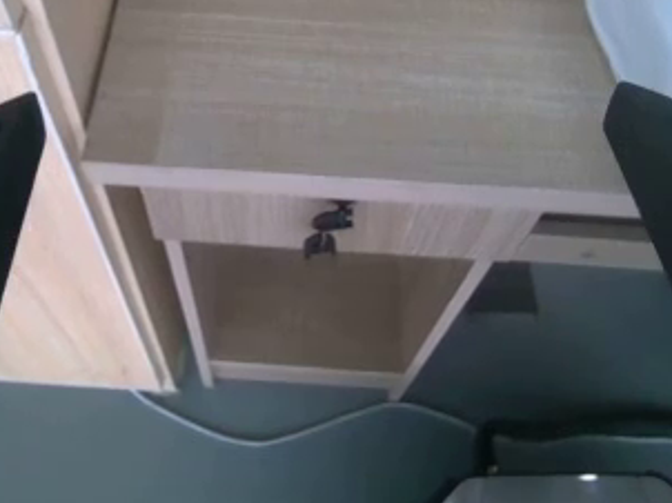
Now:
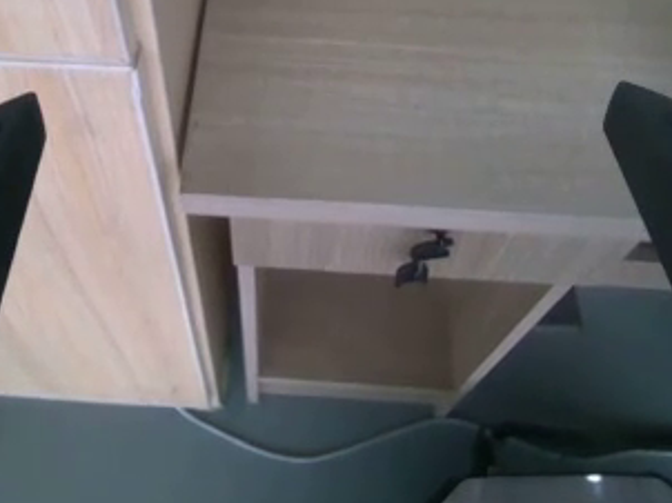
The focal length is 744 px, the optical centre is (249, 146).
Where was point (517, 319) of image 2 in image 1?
[449, 297]
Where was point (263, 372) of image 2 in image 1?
[213, 355]
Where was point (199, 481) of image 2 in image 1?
[151, 464]
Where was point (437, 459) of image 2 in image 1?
[387, 443]
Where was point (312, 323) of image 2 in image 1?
[263, 307]
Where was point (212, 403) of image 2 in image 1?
[165, 386]
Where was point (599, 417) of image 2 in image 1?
[550, 402]
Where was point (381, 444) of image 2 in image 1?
[333, 427]
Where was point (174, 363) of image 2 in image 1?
[118, 343]
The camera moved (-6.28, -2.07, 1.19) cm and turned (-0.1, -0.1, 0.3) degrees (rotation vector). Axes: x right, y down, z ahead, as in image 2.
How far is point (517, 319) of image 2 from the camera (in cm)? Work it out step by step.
In image 1: (449, 297)
Lens distortion: small
Corrected for the turn = (449, 297) rotated by (0.1, 0.1, -0.3) degrees = (451, 295)
Shift in x = 451 - 517 = -66 px
Pixels from centre = 451 - 249 = 202 px
Depth = (focal length × move right - pixels from centre × move ahead) / shift = (744 × (-6.28) - 202 × 1.19) / (-66) = (-4672.32 - 240.38) / (-66) = -4912.7 / (-66) = 74.4 cm
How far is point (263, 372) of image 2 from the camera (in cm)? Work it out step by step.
In image 1: (213, 355)
Lens distortion: small
Corrected for the turn = (213, 355) rotated by (0.1, 0.1, -0.3) degrees = (215, 354)
Shift in x = 215 - 263 = -48 px
Pixels from centre = 215 - 249 = -34 px
Depth = (focal length × move right - pixels from centre × move ahead) / shift = (744 × (-6.28) - (-34) × 1.19) / (-48) = (-4672.32 - (-40.46)) / (-48) = -4631.86 / (-48) = 96.5 cm
